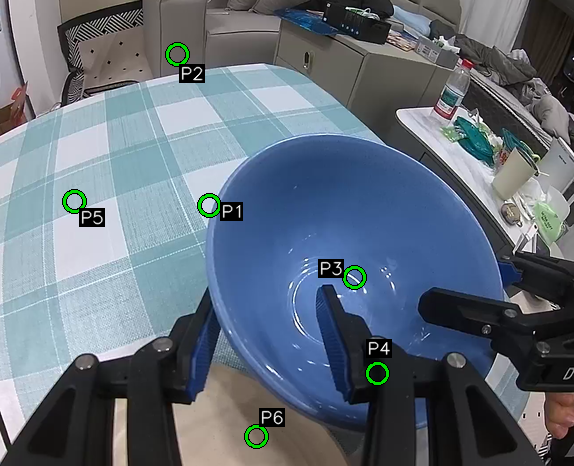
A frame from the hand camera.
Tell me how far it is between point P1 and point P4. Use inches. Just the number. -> 8.3
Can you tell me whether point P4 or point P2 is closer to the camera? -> point P4
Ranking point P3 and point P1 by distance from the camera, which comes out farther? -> point P1
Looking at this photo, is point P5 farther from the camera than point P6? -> yes
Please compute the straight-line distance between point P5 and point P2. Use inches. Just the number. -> 35.4
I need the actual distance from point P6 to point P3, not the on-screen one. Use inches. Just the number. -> 5.1
